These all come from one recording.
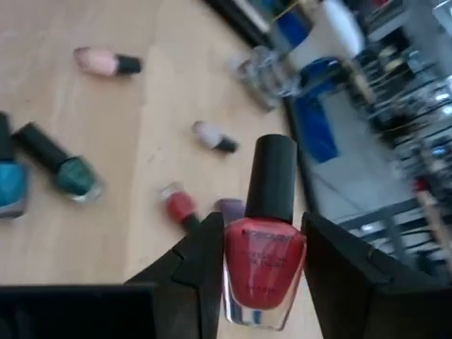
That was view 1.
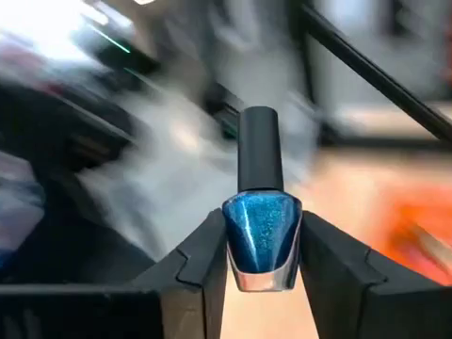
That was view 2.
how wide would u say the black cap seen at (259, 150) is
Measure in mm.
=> About 15 millimetres
